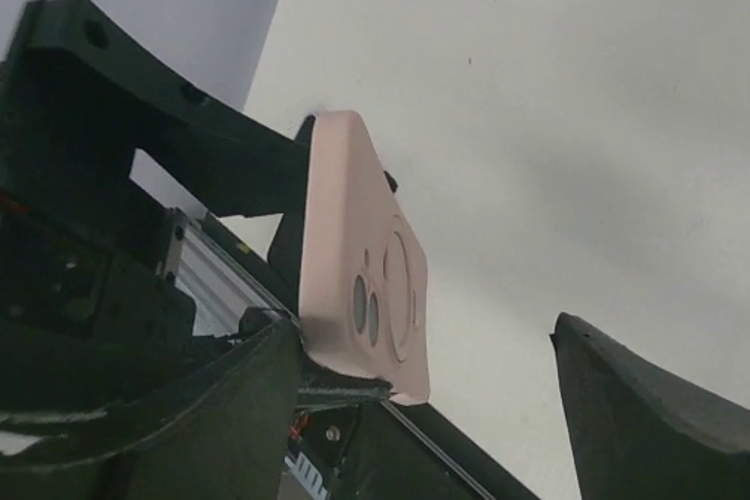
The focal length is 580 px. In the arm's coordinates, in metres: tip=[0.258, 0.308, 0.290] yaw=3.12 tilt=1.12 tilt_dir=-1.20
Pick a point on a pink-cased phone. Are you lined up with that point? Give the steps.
Pink-cased phone: pixel (363, 290)
Going straight down, the gripper lands at: (702, 317)
Error right in the picture ≈ -0.027 m
Error up in the picture ≈ 0.009 m
Picture right, in the arm's axes = (cos(yaw), sin(yaw)) = (cos(3.12), sin(3.12)) = (-1.000, 0.022)
Picture up, in the arm's axes = (-sin(yaw), cos(yaw)) = (-0.022, -1.000)
Move = error right · picture right + error up · picture up = -0.027 · (-1.000, 0.022) + 0.009 · (-0.022, -1.000) = (0.027, -0.010) m
Goal = tip + move = (0.258, 0.308) + (0.027, -0.010) = (0.285, 0.298) m
Distance to move = √(0.027² + (-0.010)²) = 0.029 m
Lined up (within 0.02 m)? 0.029 ≥ 0.02, so no
